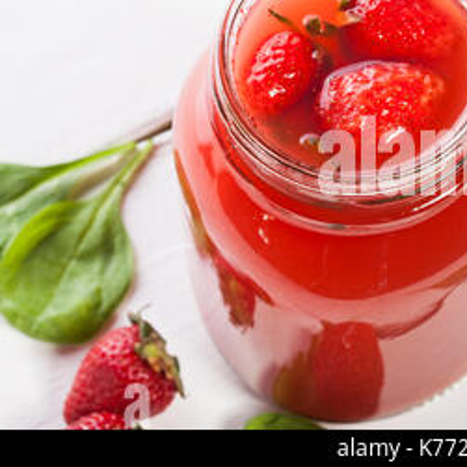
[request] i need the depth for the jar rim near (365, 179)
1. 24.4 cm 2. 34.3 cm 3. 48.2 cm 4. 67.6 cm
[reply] 2
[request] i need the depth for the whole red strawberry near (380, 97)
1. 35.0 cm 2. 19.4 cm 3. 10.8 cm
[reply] 1
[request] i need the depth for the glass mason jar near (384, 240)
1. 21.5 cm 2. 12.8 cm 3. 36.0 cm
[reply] 3
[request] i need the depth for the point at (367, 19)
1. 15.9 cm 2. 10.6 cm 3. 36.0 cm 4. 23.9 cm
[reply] 3
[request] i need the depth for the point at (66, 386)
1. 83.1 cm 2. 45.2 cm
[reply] 2
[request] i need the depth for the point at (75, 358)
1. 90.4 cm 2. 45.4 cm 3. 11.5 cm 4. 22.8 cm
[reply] 2
